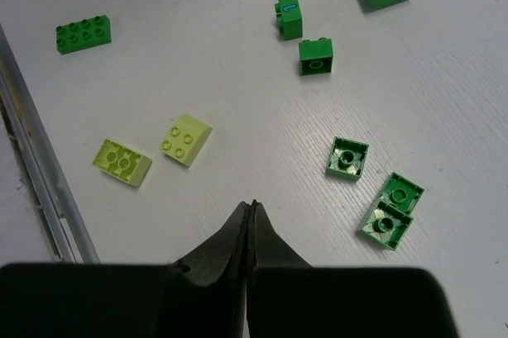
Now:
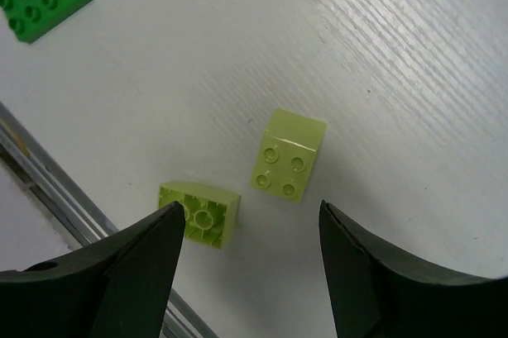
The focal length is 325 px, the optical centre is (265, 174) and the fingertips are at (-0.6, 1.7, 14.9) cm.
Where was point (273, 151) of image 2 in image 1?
[176, 129]
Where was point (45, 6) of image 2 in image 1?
[82, 37]
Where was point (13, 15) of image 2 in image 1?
[61, 37]
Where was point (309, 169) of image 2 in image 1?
[193, 142]
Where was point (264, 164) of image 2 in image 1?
[170, 135]
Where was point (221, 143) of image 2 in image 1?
[152, 130]
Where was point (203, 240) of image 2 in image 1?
[119, 176]
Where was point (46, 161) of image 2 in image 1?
[32, 126]
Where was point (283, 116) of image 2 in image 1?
[189, 117]
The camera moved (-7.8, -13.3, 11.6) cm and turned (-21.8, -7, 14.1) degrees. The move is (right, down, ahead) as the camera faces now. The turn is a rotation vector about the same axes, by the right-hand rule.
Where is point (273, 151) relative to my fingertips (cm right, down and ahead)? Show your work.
In image 1: (176, 129)
Lens distortion: small
Without the rotation = (176, 129) rotated by (21.8, 7, -14.1) degrees = (184, 16)
Shift in y = 16 − 151 = -135 px
Pixels from centre = 16 − 174 = -158 px
Depth = (focal length × move down − pixels from centre × move ahead) / shift = (325 × (-13.3) − (-158) × 11.6) / (-135) = (-4322.5 − (-1832.8)) / (-135) = -2489.7 / (-135) = 18.4 cm
Right of the camera = (x − centre x) × depth / focal length = (273 − 265) × 18.4 / 325 = 0.5 cm
Down from the camera = (y − centre y) × depth / focal length = (151 − 174) × 18.4 / 325 = -1.3 cm
Offset = (right, down, depth) − fingertips = (0.5, -1.3, 18.4) − (-0.6, 1.7, 14.9) = (1.1, -3.0, 3.5) cm
Between the fingers? no
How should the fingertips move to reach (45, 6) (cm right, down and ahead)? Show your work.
In image 1: (82, 37)
Lens distortion: small
Without the rotation = (82, 37) rotated by (21.8, 7, -14.1) degrees = (47, -66)
Shift in y = -66 − 6 = -72 px
Pixels from centre = -66 − 174 = -240 px
Depth = (focal length × move down − pixels from centre × move ahead) / shift = (325 × (-13.3) − (-240) × 11.6) / (-72) = (-4322.5 − (-2784)) / (-72) = -1538.5 / (-72) = 21.4 cm
Right of the camera ≈ -14.7 cm
Down from the camera ≈ -11.2 cm
Offset = (right, down, depth) − fingertips = (-14.7, -11.2, 21.4) − (-0.6, 1.7, 14.9) = (-14.1, -12.9, 6.5) cm
Between the fingers? no
